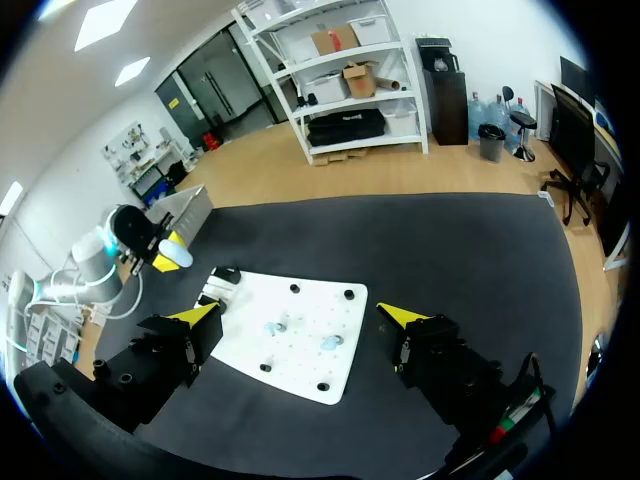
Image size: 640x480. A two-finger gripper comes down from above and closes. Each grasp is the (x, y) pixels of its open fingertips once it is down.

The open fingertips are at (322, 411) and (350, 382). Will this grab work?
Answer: No

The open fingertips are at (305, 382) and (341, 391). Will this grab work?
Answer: No

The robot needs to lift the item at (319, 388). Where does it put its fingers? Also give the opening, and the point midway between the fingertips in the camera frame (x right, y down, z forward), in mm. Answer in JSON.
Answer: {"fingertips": [[315, 396], [331, 376]], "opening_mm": 32, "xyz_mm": [20, 175, 195]}

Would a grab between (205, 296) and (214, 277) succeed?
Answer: No

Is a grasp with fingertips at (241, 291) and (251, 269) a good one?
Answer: No

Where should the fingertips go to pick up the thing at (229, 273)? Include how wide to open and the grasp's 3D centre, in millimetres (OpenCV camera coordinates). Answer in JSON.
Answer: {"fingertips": [[227, 292], [240, 265]], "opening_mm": 55, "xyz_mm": [-126, 80, 351]}

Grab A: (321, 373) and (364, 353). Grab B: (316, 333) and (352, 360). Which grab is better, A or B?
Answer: B

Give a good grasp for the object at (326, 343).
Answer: [[323, 337], [347, 351]]

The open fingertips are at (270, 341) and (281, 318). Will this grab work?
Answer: Yes

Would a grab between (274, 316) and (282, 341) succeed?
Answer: Yes

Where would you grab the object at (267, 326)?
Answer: [[274, 318], [280, 340]]

